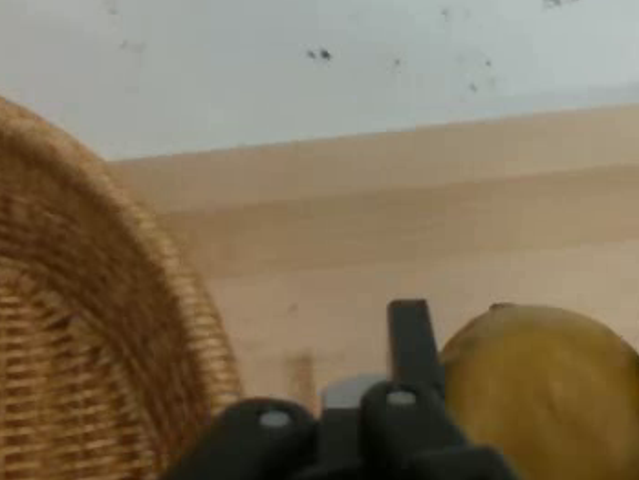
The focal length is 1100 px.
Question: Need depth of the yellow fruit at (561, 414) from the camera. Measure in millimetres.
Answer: About 159 millimetres.

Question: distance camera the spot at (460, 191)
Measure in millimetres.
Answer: About 353 millimetres.

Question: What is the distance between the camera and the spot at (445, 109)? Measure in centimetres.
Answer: About 37.5 centimetres.

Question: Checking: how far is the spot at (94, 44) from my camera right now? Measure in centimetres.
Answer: About 40.5 centimetres.

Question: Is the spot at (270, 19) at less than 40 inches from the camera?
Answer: Yep.

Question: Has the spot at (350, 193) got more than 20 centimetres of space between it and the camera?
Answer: Yep.

